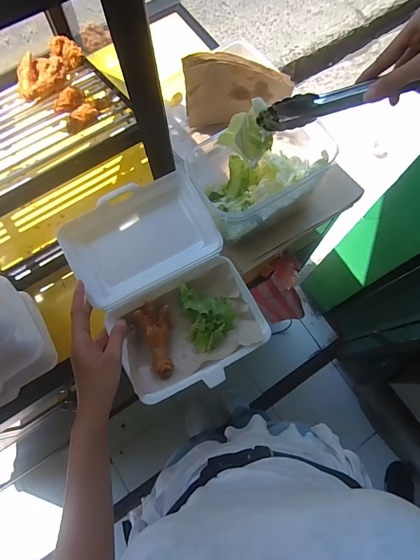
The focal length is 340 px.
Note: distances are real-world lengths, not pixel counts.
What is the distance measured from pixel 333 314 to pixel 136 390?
1.061 metres

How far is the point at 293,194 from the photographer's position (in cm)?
52.1

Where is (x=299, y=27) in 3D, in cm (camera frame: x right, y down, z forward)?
(48.9, -138.3, 186.0)

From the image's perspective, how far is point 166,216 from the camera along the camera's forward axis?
485 mm

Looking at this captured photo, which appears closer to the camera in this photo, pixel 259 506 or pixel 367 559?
pixel 367 559

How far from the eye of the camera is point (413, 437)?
44.19 inches

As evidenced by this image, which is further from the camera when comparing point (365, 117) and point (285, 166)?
point (365, 117)

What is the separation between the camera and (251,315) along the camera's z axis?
446 millimetres

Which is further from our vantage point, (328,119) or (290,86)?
(328,119)

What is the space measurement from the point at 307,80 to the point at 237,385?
164.9cm

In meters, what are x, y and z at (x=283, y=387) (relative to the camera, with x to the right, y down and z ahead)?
(0.285, 0.416, 1.312)

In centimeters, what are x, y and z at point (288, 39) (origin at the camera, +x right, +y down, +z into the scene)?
(42.5, -129.9, 183.1)

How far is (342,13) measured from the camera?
74.51 inches

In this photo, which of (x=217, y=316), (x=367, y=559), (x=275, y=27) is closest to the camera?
(x=367, y=559)

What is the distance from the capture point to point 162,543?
0.212m

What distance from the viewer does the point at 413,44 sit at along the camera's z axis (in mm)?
324

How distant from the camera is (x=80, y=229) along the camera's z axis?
452mm

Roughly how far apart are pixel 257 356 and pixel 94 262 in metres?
0.984

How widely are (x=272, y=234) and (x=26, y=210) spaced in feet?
1.354

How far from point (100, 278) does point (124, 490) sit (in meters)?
1.052

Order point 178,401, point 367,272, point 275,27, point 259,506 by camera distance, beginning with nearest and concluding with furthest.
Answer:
point 259,506
point 367,272
point 178,401
point 275,27

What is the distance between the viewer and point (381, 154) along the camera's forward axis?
1642 millimetres

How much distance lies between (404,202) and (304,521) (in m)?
0.688
